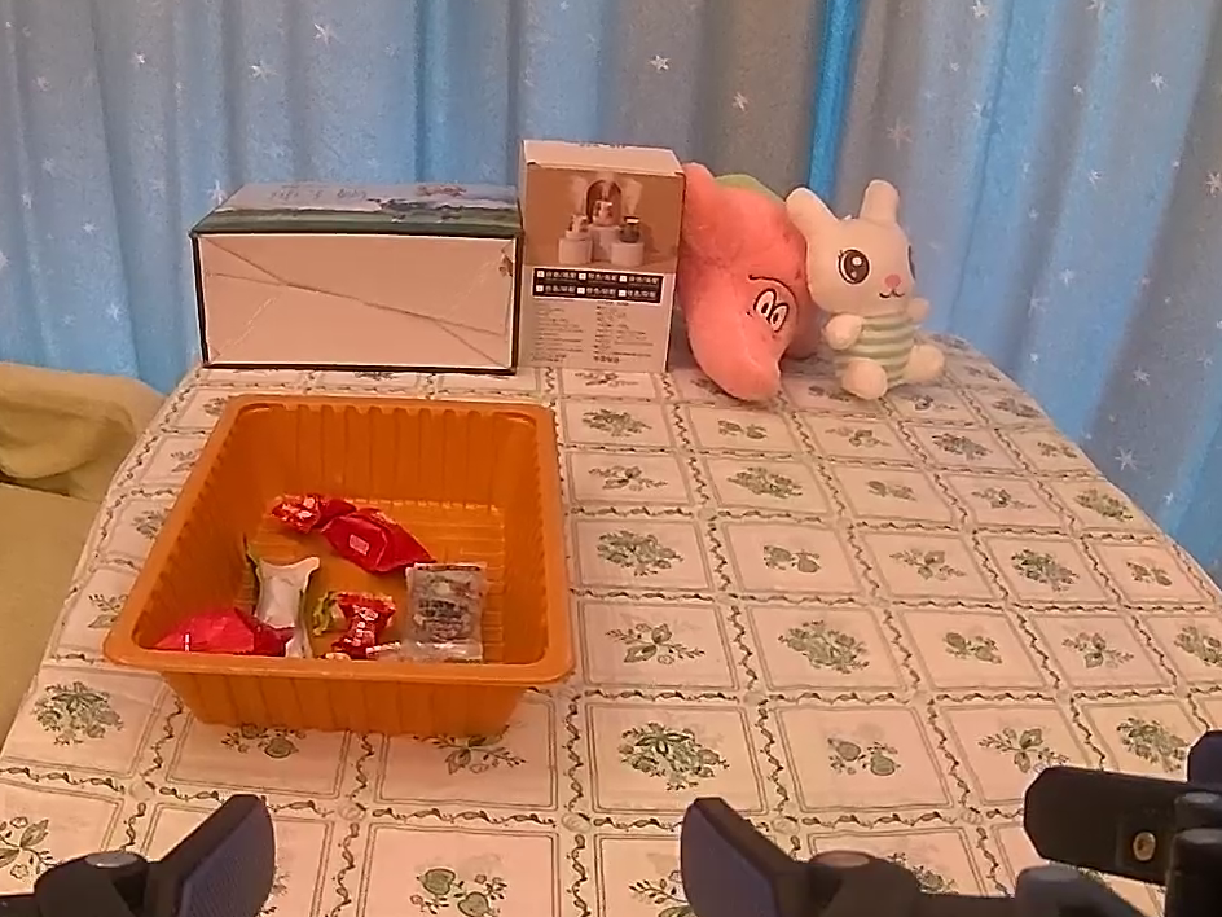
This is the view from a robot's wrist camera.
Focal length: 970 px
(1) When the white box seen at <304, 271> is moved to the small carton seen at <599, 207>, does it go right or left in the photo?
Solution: right
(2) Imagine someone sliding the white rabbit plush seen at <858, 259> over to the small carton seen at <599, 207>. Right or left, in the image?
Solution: left
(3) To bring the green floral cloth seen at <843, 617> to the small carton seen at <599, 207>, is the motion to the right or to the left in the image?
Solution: left
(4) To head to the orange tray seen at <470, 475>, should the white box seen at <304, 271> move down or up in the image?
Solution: down
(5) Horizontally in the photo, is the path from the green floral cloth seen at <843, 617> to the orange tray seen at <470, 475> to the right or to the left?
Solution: left
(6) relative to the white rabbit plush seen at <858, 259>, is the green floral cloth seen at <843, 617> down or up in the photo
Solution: down
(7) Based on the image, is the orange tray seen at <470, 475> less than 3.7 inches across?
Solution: no
